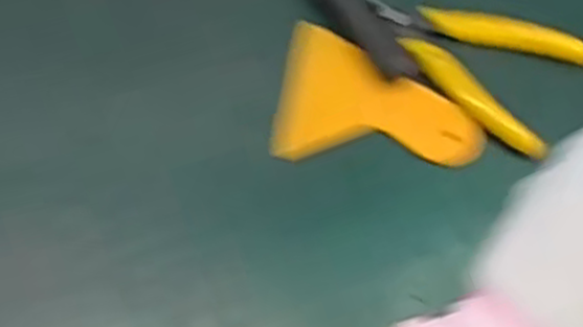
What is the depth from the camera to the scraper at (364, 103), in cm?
44.1
